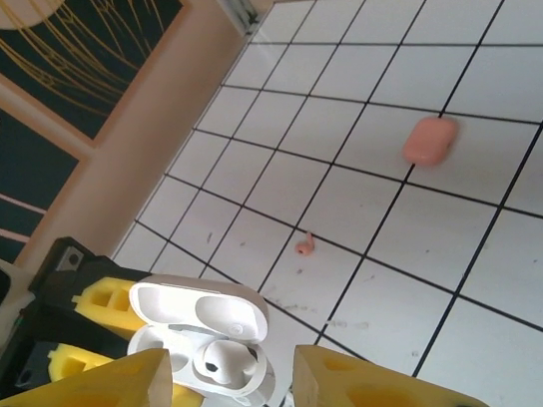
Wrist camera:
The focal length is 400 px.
1. If a spotlight crossed the photo starting at the right edge, would it light the closed salmon-pink case at x=430, y=141 before or after lighting the centre?
1) before
2) after
1
2. Nudging the salmon-pink earbud at x=305, y=243 sideways with fingers on its right side in the camera's view: away from the gripper or toward the gripper?
1) away from the gripper
2) toward the gripper
2
